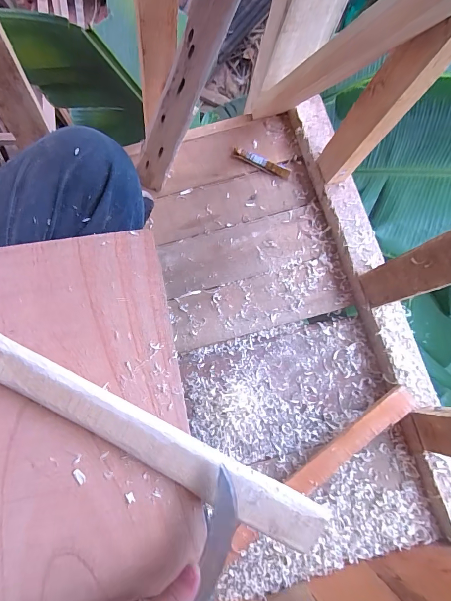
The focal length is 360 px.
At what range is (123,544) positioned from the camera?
0.303 metres

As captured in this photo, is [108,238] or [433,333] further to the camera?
[433,333]

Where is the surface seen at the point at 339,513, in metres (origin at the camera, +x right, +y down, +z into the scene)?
(0.150, 0.296, 0.528)

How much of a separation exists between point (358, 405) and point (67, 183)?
0.503m

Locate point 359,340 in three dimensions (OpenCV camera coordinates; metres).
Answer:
(0.194, 0.061, 0.586)

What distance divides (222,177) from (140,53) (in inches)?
8.77

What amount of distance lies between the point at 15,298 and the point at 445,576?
1.872 ft

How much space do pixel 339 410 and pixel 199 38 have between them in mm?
520

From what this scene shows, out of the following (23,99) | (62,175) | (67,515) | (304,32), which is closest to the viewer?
(67,515)

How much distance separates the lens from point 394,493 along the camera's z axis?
542 mm

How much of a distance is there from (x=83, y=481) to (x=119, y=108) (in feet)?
3.193

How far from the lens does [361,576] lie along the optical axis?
0.488 metres

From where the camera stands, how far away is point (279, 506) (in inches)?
12.73

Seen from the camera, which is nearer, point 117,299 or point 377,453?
point 117,299

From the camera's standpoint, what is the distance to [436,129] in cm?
117.6

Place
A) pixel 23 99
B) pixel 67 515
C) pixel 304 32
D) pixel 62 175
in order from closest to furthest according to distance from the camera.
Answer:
pixel 67 515, pixel 62 175, pixel 23 99, pixel 304 32

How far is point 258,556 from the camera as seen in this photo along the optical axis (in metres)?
0.501

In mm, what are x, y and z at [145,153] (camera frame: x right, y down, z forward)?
(-131, -232, 542)

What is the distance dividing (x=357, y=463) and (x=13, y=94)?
0.699m

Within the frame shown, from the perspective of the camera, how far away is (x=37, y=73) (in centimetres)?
75.5

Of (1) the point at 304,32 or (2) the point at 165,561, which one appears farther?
(1) the point at 304,32

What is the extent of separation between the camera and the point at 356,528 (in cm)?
52.7

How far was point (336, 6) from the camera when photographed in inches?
19.90
